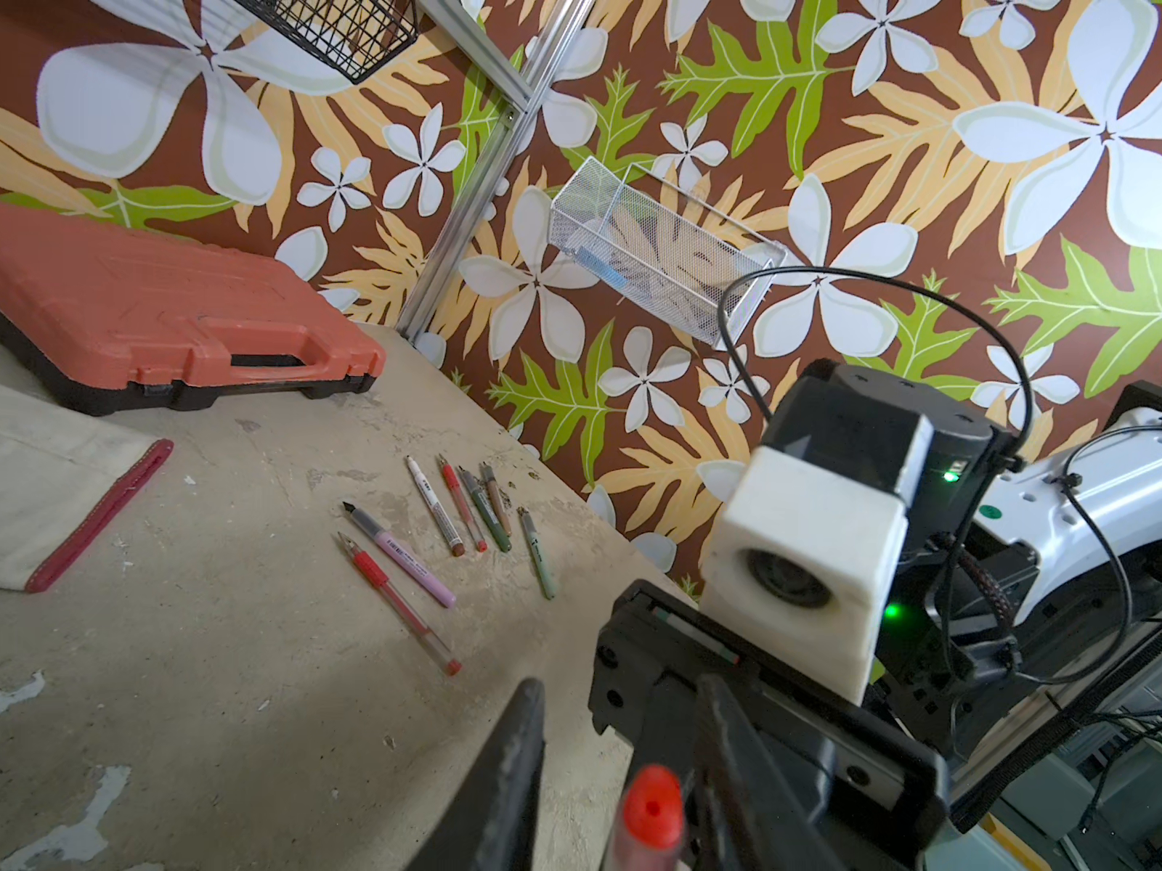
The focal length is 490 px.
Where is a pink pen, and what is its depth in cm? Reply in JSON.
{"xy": [363, 518], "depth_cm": 40.5}
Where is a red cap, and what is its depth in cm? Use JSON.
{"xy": [653, 808], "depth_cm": 8.1}
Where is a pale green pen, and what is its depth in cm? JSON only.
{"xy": [528, 524], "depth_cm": 55.3}
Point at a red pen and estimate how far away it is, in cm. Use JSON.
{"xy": [450, 476], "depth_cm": 53.2}
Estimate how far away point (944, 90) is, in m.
0.58
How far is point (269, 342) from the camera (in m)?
0.45
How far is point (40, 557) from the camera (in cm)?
24.5
